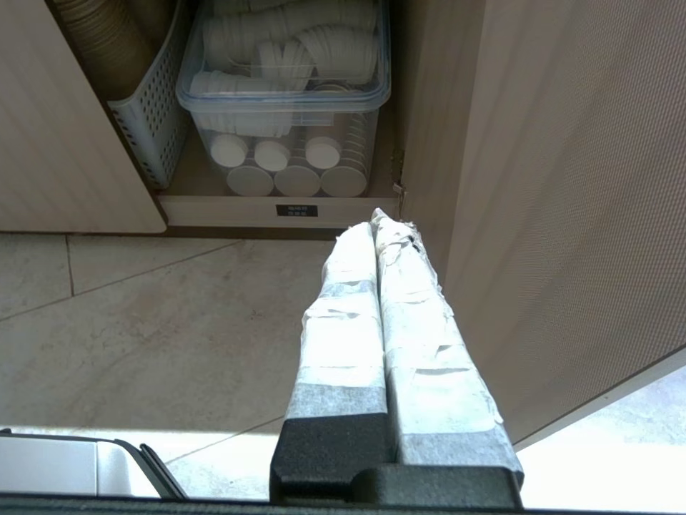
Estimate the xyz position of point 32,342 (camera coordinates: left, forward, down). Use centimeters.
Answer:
(53.8, 78.4, 14.8)

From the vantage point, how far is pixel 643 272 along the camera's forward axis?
189 mm

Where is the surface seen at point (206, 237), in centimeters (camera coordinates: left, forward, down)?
(27.0, 90.5, -3.9)

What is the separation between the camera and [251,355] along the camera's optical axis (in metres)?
0.772

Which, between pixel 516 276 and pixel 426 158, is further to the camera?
pixel 426 158

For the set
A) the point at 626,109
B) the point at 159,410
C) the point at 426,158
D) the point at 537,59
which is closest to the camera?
the point at 626,109

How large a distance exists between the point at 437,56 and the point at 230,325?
0.547m

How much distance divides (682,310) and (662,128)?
0.068 meters

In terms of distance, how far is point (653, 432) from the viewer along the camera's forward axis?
72.0 cm

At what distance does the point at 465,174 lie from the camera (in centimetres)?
40.9

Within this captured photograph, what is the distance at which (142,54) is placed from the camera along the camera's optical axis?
0.732 metres

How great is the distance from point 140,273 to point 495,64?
74.2 cm

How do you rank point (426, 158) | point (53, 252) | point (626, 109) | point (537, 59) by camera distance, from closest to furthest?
point (626, 109), point (537, 59), point (426, 158), point (53, 252)

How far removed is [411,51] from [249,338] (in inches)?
20.35

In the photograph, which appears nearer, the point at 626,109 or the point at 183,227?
the point at 626,109

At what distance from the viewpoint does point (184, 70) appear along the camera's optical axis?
0.685 m

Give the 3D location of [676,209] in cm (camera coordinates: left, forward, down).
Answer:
(-12.3, 16.9, -1.7)

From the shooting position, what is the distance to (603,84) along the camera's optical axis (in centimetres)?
20.6

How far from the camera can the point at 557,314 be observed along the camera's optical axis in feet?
0.859

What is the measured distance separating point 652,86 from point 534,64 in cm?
10.3

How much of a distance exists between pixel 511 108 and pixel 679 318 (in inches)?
7.08

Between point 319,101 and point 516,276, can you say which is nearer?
point 516,276

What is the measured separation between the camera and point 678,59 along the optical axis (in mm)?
164
